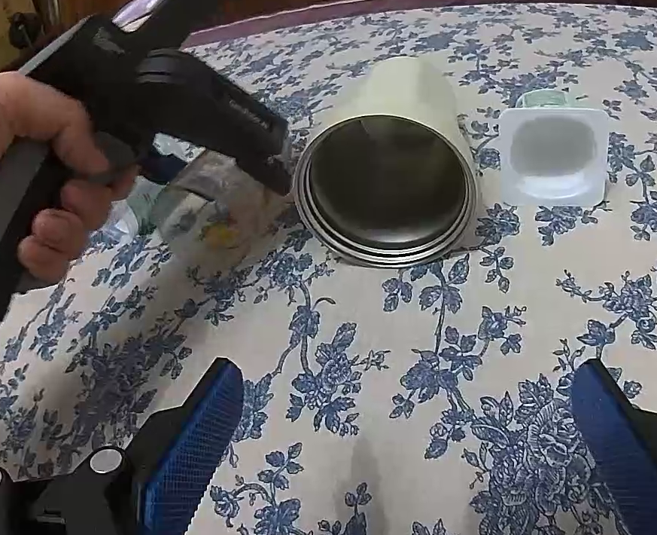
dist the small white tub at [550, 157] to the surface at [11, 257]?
10.9 inches
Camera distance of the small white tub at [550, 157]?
9.3 inches
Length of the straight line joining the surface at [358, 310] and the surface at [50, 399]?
8.5 inches
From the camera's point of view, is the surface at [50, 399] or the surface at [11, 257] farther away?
The surface at [50, 399]
